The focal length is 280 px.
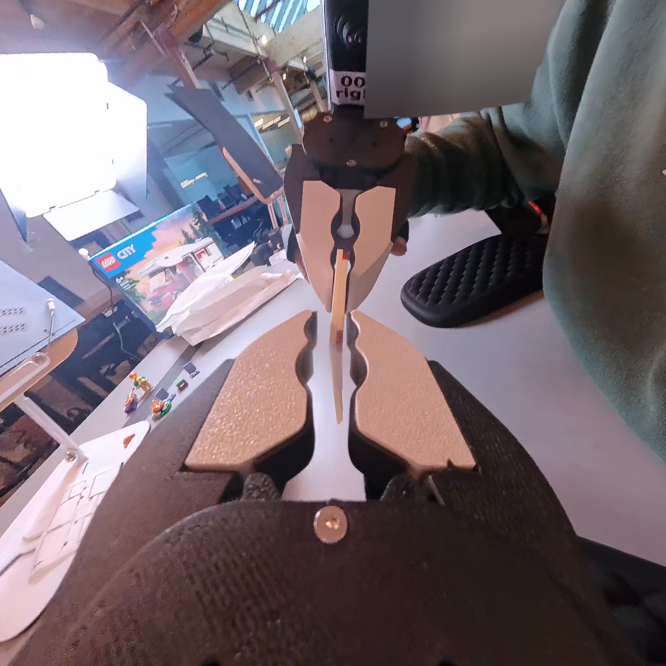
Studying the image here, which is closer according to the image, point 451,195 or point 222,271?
point 451,195

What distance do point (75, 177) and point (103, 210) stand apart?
0.236 ft

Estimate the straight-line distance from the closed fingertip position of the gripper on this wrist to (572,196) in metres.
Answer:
0.20

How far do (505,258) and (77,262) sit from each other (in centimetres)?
405.4

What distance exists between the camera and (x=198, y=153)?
15.941 feet

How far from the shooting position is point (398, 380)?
0.286ft

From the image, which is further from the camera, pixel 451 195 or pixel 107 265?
pixel 107 265

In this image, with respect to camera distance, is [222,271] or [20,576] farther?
[222,271]

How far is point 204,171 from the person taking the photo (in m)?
4.87

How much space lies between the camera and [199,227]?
2.272 feet

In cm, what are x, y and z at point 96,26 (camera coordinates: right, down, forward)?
(-312.9, -404.6, 369.4)

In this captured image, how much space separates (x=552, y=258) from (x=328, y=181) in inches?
7.56

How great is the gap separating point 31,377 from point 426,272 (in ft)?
1.62

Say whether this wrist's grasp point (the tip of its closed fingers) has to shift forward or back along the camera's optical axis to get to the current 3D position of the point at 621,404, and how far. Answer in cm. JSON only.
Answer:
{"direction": "forward", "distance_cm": 3.5}

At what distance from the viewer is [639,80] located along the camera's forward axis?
15.5cm

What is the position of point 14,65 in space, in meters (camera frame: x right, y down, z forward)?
(-0.454, -0.383, 0.399)

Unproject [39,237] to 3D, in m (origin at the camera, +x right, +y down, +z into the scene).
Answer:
(-3.184, -1.040, 3.030)

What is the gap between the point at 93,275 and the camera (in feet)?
10.26

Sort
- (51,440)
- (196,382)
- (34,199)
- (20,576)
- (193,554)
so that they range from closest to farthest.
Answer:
(193,554), (20,576), (196,382), (34,199), (51,440)

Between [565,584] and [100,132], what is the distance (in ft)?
2.81

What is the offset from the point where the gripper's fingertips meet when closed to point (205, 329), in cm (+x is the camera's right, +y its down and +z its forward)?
(-24.8, 0.2, 40.2)

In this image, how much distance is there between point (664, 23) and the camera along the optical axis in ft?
0.47

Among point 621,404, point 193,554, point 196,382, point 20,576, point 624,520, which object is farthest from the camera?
point 196,382

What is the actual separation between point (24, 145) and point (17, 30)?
517.9 cm

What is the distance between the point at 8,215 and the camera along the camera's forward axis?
3.06m

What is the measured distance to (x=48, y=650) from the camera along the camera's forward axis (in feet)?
0.13

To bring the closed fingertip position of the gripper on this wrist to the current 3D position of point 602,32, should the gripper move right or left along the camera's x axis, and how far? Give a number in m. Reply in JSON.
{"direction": "right", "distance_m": 0.188}
